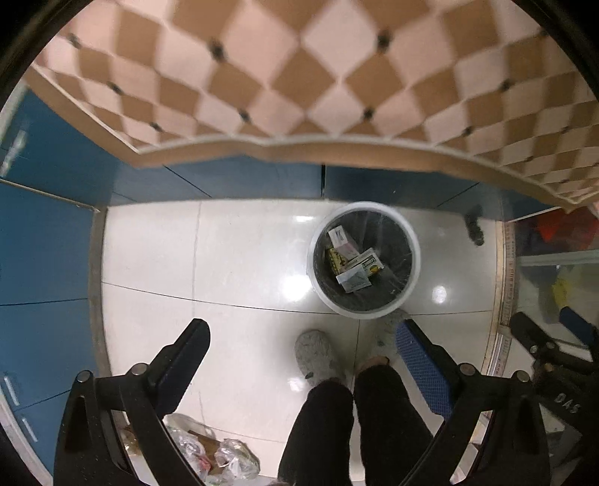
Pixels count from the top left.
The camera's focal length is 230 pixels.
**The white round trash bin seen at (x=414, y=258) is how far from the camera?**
About 474 mm

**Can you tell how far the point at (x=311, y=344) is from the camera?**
About 689 mm

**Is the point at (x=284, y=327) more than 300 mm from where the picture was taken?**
Yes

